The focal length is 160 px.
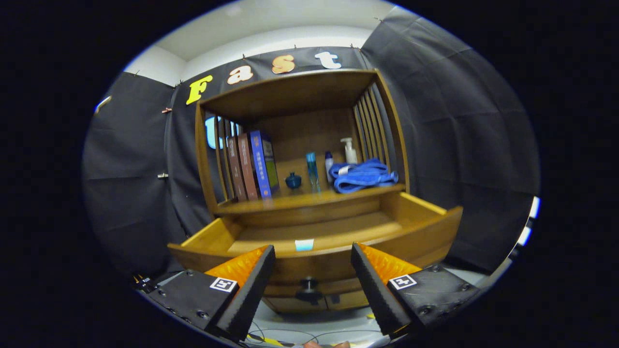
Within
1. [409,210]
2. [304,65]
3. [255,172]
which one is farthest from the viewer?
[304,65]

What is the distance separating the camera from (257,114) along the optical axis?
0.561m

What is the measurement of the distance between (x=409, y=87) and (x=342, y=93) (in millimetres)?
601

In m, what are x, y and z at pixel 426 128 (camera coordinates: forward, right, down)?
(0.655, 0.620, -0.325)

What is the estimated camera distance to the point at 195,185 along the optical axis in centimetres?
99.2

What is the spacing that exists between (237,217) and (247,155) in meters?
0.251

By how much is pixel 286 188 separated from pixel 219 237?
37.1 cm

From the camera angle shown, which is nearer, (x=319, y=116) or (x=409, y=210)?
(x=409, y=210)

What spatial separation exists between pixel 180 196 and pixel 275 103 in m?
1.158

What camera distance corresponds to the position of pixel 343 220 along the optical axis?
462mm

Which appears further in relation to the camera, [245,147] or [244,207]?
[245,147]

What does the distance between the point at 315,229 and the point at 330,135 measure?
46.1cm

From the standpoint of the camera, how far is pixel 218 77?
0.897 meters

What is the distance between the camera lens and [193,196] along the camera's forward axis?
3.309 feet

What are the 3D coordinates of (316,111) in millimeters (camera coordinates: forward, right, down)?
(646, 14, -352)

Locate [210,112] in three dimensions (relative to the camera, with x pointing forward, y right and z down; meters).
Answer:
(0.406, -0.348, -0.264)

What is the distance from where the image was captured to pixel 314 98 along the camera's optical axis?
496 millimetres

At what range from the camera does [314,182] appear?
2.081ft

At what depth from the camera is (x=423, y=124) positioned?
2.190ft

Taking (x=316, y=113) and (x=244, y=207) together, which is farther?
(x=316, y=113)

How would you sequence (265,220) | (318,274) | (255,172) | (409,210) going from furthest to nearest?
(255,172) → (265,220) → (409,210) → (318,274)

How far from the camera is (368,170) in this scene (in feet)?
1.372

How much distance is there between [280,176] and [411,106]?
88.7 cm
